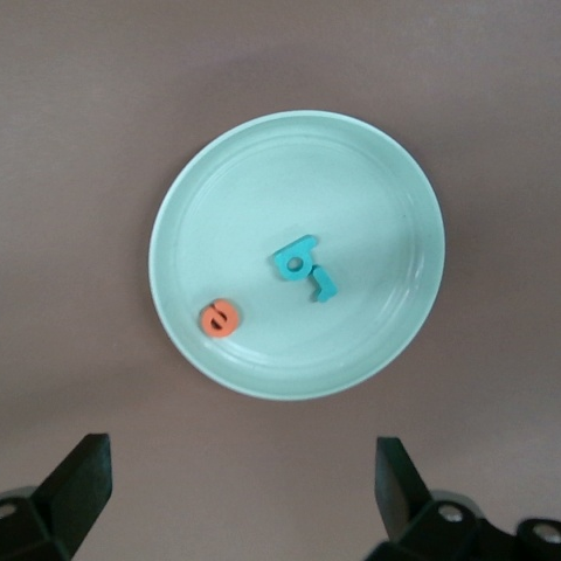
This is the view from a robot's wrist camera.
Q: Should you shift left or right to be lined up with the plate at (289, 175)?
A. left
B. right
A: B.
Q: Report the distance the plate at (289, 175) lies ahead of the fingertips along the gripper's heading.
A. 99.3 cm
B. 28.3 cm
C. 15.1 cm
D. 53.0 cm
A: C.
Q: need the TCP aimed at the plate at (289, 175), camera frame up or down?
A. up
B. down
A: A.
